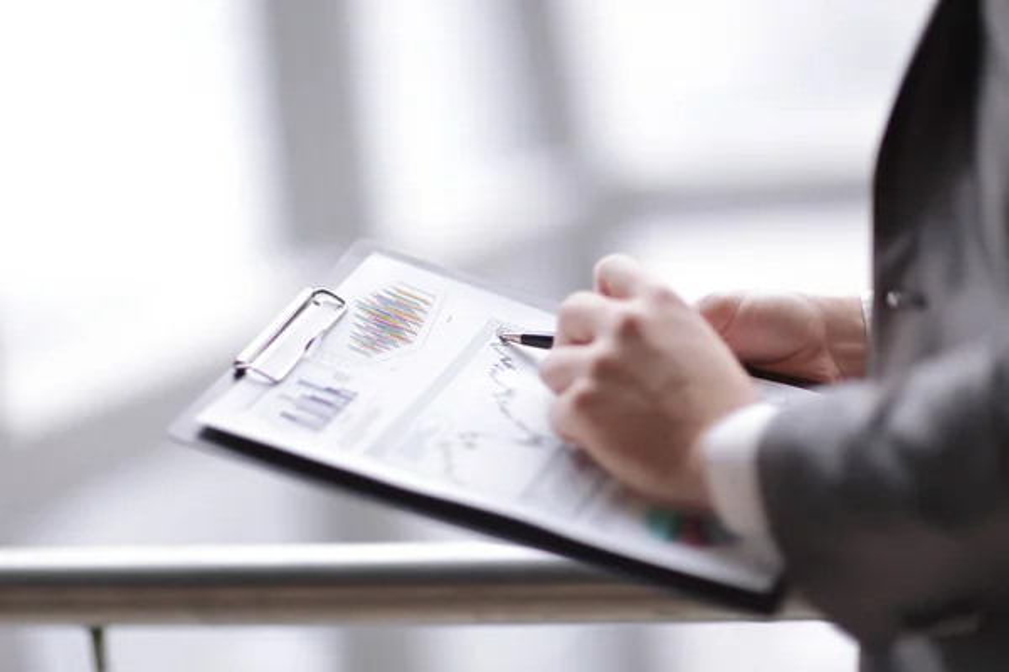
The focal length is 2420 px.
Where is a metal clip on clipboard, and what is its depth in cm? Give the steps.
Position in the image: (291, 335)
Edge pixels: (239, 373), (335, 294)
Size in pixels = sqrt((335 - 239)**2 + (373 - 294)**2) = 124 px
Real size ~ 6.5 cm
Depth = focal length * real size / size in pixels = 2420 * 6.5 / 124 = 126.9 cm
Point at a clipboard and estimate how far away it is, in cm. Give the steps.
Position in the image: (406, 498)
Edge pixels: (244, 351), (764, 614)
Size in pixels = sqrt((764 - 244)**2 + (614 - 351)**2) = 583 px
Real size ~ 28.1 cm
Depth = focal length * real size / size in pixels = 2420 * 28.1 / 583 = 116.6 cm
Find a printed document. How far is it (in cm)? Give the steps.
Position in the image: (466, 419)
Edge pixels: (315, 348), (779, 570)
Size in pixels = sqrt((779 - 315)**2 + (570 - 348)**2) = 514 px
Real size ~ 25.9 cm
Depth = focal length * real size / size in pixels = 2420 * 25.9 / 514 = 121.9 cm
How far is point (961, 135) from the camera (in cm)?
121.0
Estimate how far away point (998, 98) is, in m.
1.172
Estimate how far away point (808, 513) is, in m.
1.083
